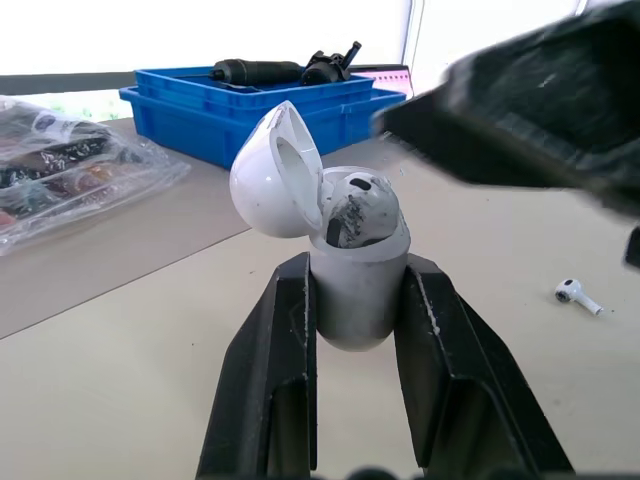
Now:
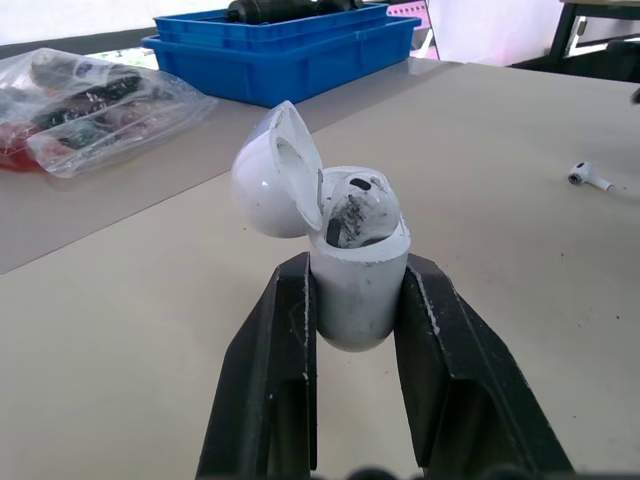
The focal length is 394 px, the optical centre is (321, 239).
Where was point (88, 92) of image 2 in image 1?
[44, 152]
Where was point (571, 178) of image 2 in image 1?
[559, 295]
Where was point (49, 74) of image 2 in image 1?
[5, 125]
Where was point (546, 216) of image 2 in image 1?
[537, 346]
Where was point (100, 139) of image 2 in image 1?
[48, 209]
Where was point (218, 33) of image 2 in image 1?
[199, 95]
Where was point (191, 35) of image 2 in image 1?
[171, 93]
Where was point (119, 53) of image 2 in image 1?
[96, 95]
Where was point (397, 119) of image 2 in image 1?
hidden
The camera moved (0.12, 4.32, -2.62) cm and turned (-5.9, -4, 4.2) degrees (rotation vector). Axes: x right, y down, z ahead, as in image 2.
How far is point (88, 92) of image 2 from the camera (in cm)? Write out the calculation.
Match in image 1: (44, 152)
Lens distortion: small
With the camera's turn undone = (44, 152) rotated by (5.9, 4, -4.2) degrees = (70, 133)
Shift in y = 133 - 92 = 41 px
Pixels from centre = 133 - 239 = -106 px
Depth = (focal length · move down - pixels from centre · move ahead) / shift = (394 · 4.32 - (-106) · (-2.62)) / 41 = (1702.08 - 277.72) / 41 = 1424.36 / 41 = 34.7 cm
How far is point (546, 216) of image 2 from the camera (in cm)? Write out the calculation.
Match in image 1: (537, 346)
Lens distortion: small
With the camera's turn undone = (537, 346) rotated by (5.9, 4, -4.2) degrees = (575, 290)
Shift in y = 290 - 216 = 74 px
Pixels from centre = 290 - 239 = 51 px
Depth = (focal length · move down - pixels from centre · move ahead) / shift = (394 · 4.32 - 51 · (-2.62)) / 74 = (1702.08 - (-133.62)) / 74 = 1835.7 / 74 = 24.8 cm
